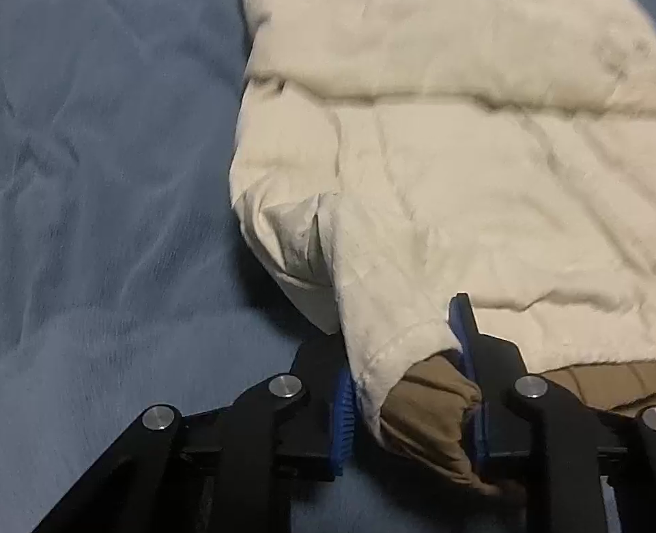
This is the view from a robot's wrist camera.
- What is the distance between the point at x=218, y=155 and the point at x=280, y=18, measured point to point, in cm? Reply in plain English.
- The vector from the point at x=218, y=155 to the point at x=280, y=18 has a length of 12.9 cm.
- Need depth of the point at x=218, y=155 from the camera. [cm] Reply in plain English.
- The point at x=218, y=155 sits 28.9 cm from the camera.
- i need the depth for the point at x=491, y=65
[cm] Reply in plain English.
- Along the camera's viewing axis, the point at x=491, y=65 is 30.9 cm out.
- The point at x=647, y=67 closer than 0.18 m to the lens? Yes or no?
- No.
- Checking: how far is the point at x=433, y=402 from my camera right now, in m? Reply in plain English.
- The distance between the lens and the point at x=433, y=402 is 0.087 m.
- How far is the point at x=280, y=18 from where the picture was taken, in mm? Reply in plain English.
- The point at x=280, y=18 sits 303 mm from the camera.
